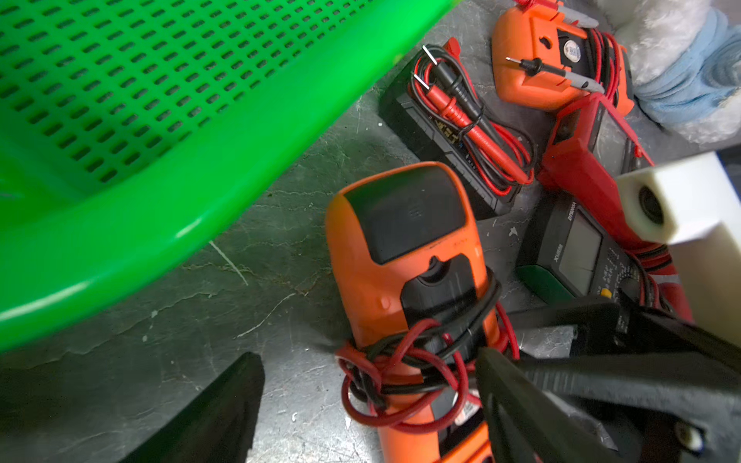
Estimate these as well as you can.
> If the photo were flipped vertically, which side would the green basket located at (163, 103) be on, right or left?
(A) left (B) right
(A) left
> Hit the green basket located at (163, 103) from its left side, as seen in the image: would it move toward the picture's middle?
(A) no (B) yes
(B) yes
